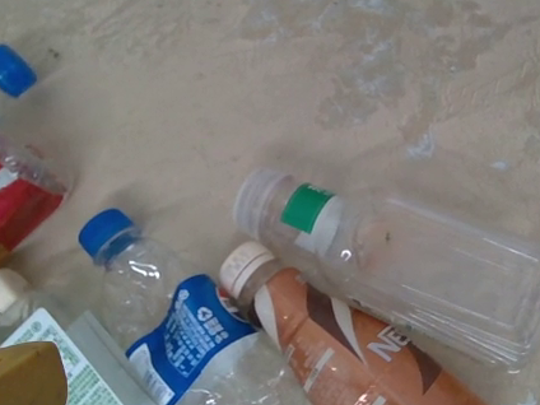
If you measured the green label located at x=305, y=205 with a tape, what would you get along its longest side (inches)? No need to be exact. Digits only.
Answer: 1
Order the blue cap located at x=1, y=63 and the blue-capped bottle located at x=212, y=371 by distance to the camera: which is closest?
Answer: blue-capped bottle
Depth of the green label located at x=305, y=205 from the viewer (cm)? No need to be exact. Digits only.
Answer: 26
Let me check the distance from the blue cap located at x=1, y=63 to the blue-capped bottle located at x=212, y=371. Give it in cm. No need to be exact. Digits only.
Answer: 23
